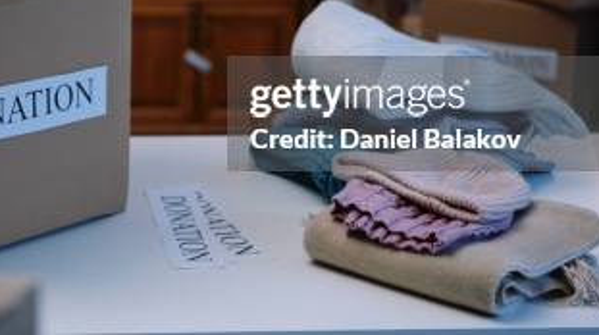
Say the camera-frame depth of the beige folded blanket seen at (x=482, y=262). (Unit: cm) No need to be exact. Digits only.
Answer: 203
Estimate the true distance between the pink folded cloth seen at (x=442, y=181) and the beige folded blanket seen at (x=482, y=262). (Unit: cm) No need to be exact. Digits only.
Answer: 17
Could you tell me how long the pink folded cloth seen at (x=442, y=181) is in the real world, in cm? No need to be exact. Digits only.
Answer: 24
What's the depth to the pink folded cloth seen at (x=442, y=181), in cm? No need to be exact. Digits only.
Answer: 218
